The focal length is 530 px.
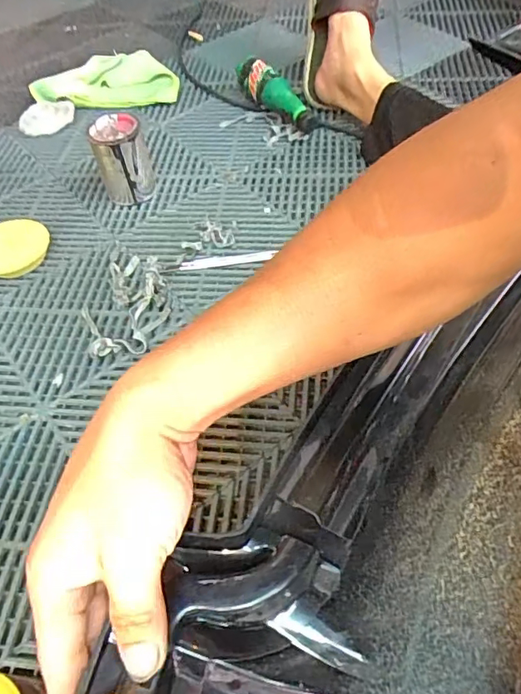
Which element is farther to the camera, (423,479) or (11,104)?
(11,104)

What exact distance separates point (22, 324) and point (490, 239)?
562mm

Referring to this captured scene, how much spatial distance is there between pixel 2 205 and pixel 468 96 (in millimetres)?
784

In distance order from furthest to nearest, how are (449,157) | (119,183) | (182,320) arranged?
(119,183) > (182,320) > (449,157)

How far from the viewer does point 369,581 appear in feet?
0.997

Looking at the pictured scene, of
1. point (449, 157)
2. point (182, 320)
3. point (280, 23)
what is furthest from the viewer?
point (280, 23)

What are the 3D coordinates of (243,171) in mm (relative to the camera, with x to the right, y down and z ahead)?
(-26, -264, 793)

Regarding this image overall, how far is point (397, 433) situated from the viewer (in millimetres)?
326

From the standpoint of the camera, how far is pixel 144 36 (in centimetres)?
110.8

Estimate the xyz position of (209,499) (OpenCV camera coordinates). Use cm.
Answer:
(-4.8, 14.4, 49.5)

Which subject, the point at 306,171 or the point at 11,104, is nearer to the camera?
the point at 306,171

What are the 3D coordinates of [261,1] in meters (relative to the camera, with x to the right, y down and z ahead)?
(0.003, -0.724, 1.099)

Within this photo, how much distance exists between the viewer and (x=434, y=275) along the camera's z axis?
24.2cm

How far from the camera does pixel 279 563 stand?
10.64 inches

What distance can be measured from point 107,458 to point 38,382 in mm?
401

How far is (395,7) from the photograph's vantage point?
3.369ft

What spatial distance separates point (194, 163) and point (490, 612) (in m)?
0.713

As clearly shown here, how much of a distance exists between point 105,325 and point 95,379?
0.081m

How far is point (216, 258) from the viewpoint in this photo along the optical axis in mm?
683

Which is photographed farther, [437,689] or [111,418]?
[437,689]

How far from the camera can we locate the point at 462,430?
34.9cm

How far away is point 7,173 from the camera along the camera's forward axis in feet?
2.727

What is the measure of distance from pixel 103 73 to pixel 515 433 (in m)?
0.921
